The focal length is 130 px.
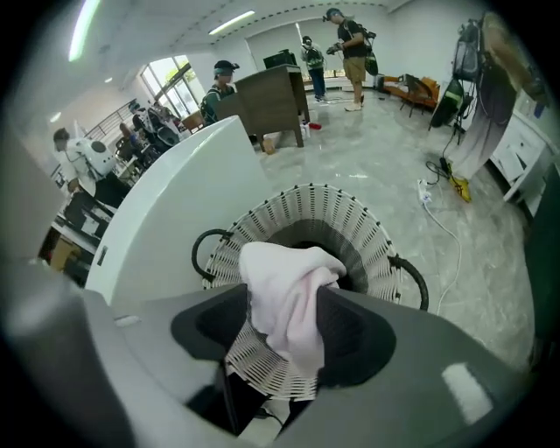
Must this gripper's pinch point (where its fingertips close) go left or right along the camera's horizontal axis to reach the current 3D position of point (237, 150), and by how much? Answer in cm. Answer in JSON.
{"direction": "left", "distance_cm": 15.0}

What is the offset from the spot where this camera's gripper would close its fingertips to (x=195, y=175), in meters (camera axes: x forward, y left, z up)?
(0.169, 0.203, 0.165)

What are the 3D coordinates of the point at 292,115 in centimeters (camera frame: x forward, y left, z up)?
(95.2, -8.5, 92.0)

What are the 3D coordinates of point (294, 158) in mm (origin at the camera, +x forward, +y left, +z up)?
(1130, -106, 575)

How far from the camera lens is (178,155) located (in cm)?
59.4

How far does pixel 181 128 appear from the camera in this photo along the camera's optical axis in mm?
4692

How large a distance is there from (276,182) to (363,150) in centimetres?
82.9

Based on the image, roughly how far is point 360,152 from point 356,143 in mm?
182

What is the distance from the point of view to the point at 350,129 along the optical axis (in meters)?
1.234

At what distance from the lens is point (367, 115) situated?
1.396 m

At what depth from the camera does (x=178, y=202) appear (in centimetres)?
23.9

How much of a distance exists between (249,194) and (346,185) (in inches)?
25.50

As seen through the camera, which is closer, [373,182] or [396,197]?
[396,197]

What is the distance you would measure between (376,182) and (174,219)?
1040mm

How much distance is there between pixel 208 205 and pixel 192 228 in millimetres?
76

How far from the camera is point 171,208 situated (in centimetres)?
22.7

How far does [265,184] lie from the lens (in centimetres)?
63.1

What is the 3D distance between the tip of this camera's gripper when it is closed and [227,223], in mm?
335

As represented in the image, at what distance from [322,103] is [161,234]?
3.271 m

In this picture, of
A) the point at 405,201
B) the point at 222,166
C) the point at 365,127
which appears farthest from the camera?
the point at 365,127

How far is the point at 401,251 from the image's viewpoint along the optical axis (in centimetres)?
51.0

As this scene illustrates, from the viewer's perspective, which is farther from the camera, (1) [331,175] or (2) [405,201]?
(1) [331,175]

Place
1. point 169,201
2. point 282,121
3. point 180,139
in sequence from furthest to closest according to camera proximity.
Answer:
1. point 180,139
2. point 282,121
3. point 169,201

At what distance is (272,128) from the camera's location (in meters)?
1.095

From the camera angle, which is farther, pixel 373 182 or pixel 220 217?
pixel 373 182

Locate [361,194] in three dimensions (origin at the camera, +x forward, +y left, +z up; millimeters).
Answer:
(743, -492, 170)
